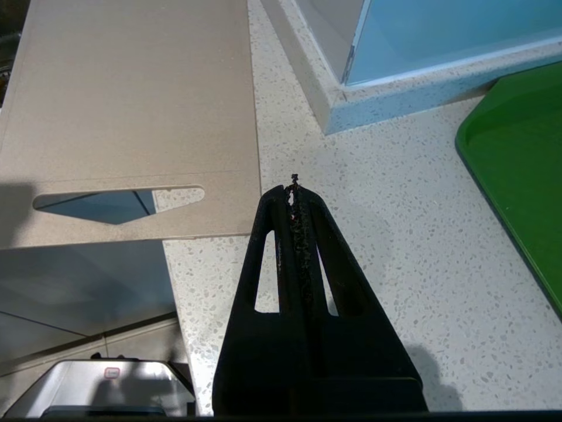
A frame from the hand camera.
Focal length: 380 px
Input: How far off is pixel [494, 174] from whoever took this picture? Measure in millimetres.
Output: 386
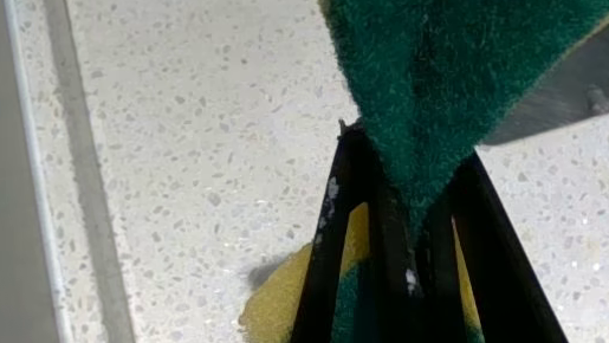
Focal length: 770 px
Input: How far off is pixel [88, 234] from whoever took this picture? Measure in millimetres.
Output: 286
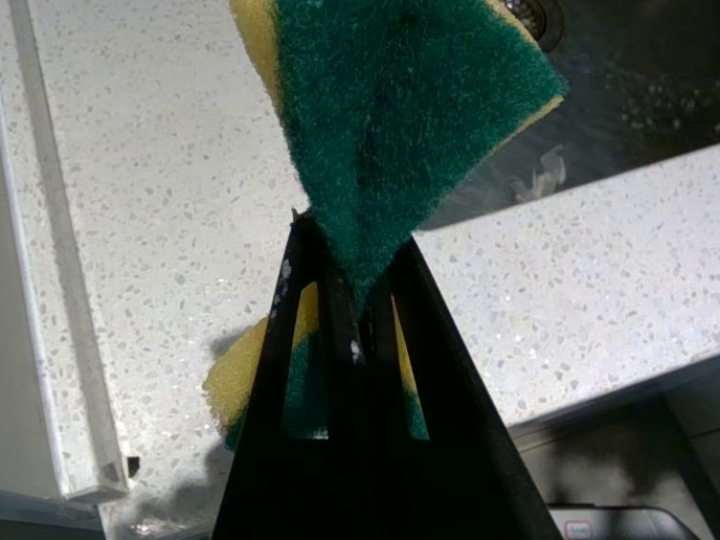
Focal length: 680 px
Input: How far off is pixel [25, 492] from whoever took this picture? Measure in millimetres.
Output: 217
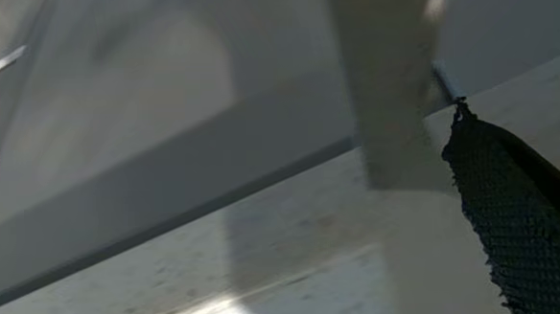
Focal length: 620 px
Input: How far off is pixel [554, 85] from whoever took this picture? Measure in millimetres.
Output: 171
